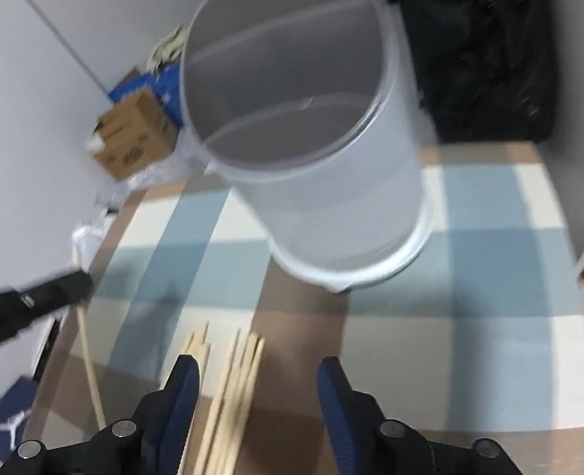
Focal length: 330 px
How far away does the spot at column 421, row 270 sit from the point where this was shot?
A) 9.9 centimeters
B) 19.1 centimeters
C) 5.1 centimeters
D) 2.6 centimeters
B)
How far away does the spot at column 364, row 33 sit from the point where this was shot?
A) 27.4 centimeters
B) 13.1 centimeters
B)
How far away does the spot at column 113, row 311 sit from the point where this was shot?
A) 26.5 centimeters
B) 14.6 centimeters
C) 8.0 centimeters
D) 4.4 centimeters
A)
